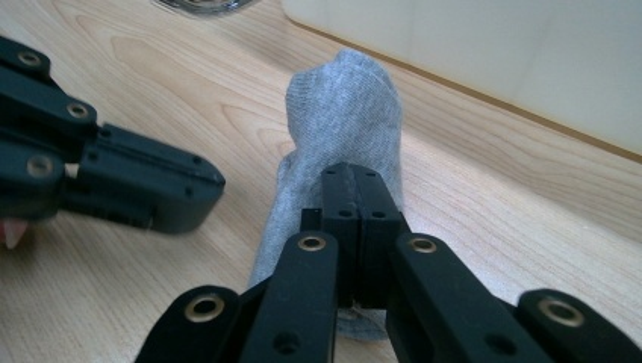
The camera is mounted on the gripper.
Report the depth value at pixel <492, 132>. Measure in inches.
Roughly 6.0 inches.
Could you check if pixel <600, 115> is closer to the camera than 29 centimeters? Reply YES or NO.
YES
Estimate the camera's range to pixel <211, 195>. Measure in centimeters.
About 10.6 centimeters from the camera.
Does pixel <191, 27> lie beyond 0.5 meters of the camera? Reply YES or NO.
NO
